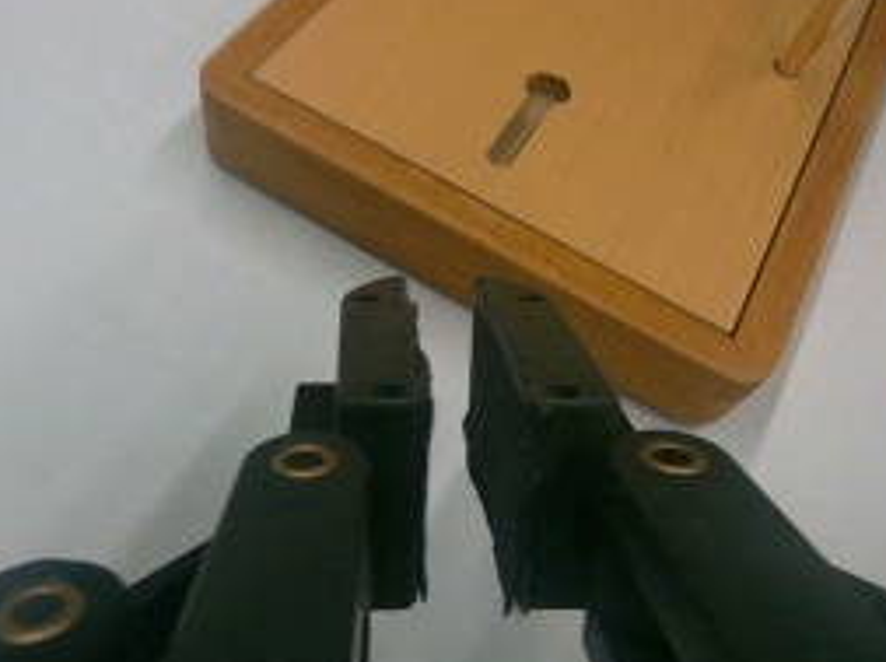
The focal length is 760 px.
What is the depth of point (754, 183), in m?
0.157
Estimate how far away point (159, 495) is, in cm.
13.1
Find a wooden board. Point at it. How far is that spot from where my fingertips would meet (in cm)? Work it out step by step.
Where the fingertips would meet: pixel (426, 345), depth: about 10.8 cm
Wooden board: pixel (653, 208), depth: about 15.0 cm
Ahead = object depth - fingertip depth = 15.0 - 10.8 = 4.2 cm
Right of the fingertips: about 4.7 cm
Down from the fingertips: about -2.9 cm
Straight-line distance = sqrt(ahead^2 + right^2 + down^2) = sqrt(4.2^2 + 4.7^2 + (-2.9)^2) = 6.9 cm
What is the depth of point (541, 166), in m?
0.152
